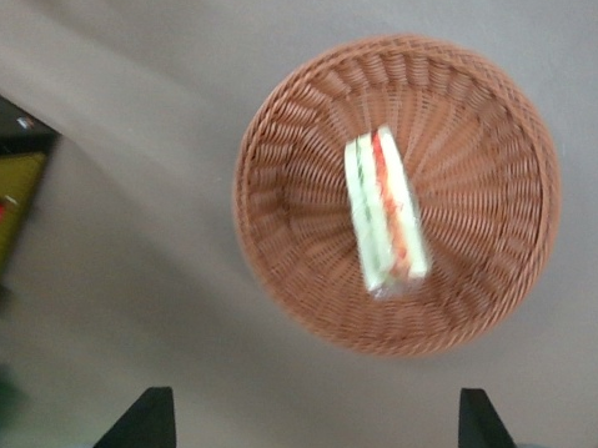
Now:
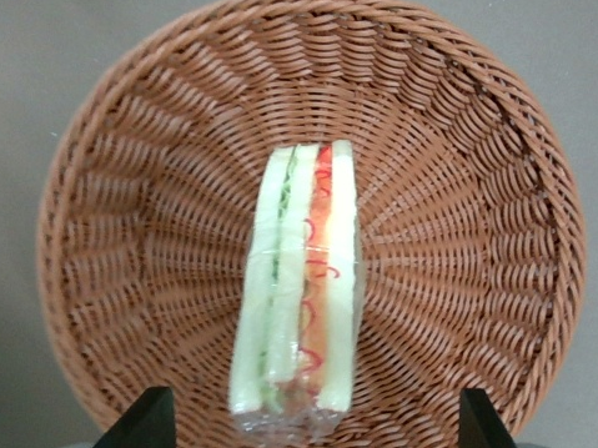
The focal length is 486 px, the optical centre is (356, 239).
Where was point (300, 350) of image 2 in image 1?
[392, 251]
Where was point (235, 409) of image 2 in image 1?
[370, 288]
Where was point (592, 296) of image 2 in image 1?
[584, 167]
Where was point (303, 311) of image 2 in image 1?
[389, 232]
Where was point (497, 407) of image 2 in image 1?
[527, 256]
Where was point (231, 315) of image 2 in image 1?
[352, 250]
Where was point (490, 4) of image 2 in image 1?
out of view
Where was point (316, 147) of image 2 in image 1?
[369, 136]
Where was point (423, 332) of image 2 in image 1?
[472, 225]
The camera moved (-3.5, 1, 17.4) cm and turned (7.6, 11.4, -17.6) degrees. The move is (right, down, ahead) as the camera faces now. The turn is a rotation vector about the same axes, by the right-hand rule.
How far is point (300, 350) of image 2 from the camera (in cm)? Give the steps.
Same point in image 1: (392, 251)
Lens distortion: small
Corrected for the turn = (392, 251) rotated by (-7.6, -11.4, 17.6) degrees = (281, 311)
Shift in y = 311 - 350 = -39 px
Pixels from centre = 311 - 239 = 72 px
Depth = (focal length * move down - pixels from centre * move ahead) / shift = (486 * 1 - 72 * 17.4) / (-39) = (486 - 1252.8) / (-39) = -766.8 / (-39) = 19.7 cm
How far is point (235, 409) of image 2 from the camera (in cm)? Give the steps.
Same point in image 1: (370, 288)
Lens distortion: small
Corrected for the turn = (370, 288) rotated by (-7.6, -11.4, 17.6) degrees = (247, 342)
Shift in y = 342 - 409 = -67 px
Pixels from centre = 342 - 239 = 103 px
Depth = (focal length * move down - pixels from centre * move ahead) / shift = (486 * 1 - 103 * 17.4) / (-67) = (486 - 1792.2) / (-67) = -1306.2 / (-67) = 19.5 cm
